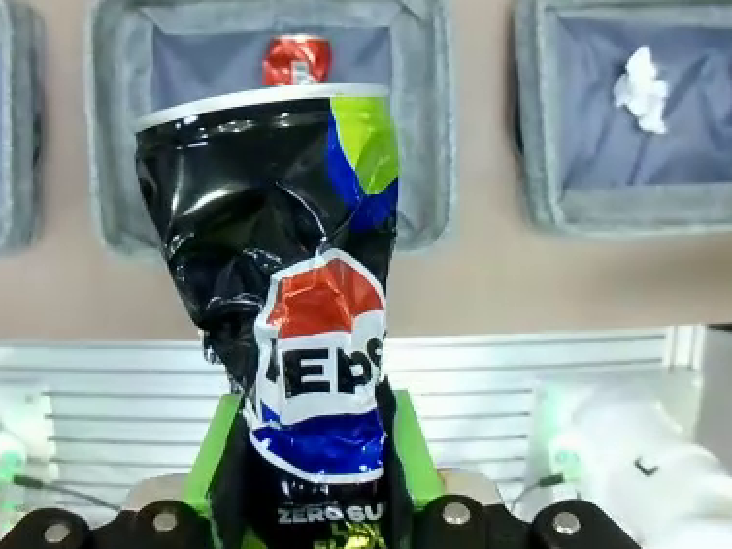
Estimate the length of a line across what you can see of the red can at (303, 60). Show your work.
Actual size: about 5.4 cm
Opposite edges: (265, 60), (331, 60)
Apparent size = 331 - 265 = 66 px
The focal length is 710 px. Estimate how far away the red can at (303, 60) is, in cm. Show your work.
Distance from the camera = focal length * actual size / apparent size = 710 * 5.4 / 66 = 58.1 cm
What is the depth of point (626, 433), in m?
0.69
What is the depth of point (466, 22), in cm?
58.8
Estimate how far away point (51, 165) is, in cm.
61.7
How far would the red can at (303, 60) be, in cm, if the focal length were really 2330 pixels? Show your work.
Distance from the camera = focal length * actual size / apparent size = 2330 * 5.4 / 66 = 190.6 cm
